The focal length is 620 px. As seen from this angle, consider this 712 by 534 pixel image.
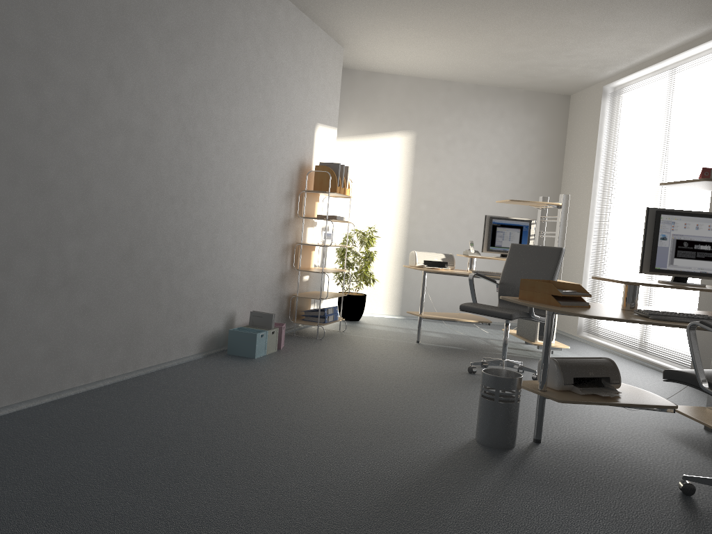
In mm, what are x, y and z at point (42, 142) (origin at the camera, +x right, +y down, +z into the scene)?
(-1571, -622, 3092)

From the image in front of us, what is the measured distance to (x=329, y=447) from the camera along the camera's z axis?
2935 mm

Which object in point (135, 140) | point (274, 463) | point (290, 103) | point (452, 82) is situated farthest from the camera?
point (452, 82)

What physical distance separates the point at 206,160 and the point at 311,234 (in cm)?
204

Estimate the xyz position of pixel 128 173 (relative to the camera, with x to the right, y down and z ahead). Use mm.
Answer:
(-1365, -561, 3696)

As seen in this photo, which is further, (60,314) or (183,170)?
(183,170)

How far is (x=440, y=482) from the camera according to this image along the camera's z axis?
8.60 ft

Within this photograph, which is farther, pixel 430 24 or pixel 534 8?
pixel 430 24

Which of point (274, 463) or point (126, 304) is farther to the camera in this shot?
point (126, 304)

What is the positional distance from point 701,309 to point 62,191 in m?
4.89

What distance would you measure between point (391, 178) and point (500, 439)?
16.2ft

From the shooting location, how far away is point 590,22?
209 inches

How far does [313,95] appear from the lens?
6046mm

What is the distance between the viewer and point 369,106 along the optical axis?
7537 mm

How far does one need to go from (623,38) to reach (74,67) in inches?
185

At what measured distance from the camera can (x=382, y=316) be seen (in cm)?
770

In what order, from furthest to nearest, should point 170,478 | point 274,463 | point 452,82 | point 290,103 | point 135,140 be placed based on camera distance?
point 452,82 > point 290,103 > point 135,140 > point 274,463 > point 170,478

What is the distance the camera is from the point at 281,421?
3257mm

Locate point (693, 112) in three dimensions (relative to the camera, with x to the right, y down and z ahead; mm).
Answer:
(3064, -1398, 5596)

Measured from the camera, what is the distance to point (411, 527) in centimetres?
220

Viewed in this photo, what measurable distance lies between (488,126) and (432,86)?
86 cm

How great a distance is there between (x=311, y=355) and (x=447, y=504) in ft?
8.85

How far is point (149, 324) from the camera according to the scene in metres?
4.02
